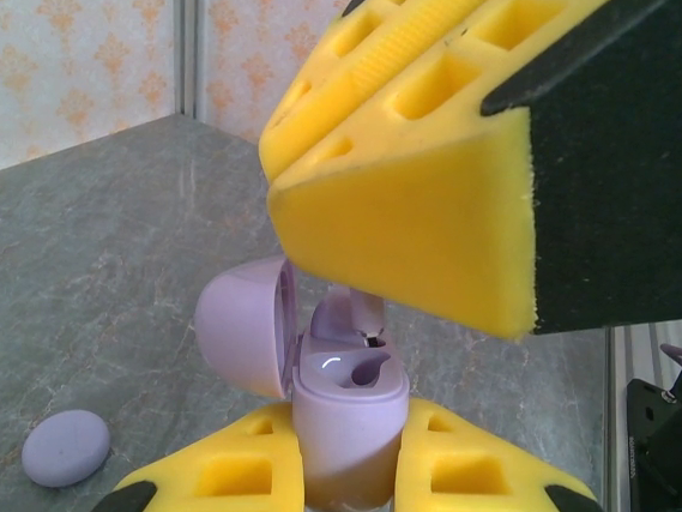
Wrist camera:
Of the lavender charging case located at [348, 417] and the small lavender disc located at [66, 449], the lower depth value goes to the lavender charging case.
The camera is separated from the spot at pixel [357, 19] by 0.088 meters.
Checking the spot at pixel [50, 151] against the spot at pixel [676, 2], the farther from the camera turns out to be the spot at pixel [50, 151].
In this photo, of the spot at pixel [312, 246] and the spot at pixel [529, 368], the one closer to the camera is the spot at pixel [312, 246].
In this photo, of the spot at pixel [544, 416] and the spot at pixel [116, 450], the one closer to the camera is the spot at pixel [116, 450].
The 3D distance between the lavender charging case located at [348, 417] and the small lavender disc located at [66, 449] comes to 0.299 meters.
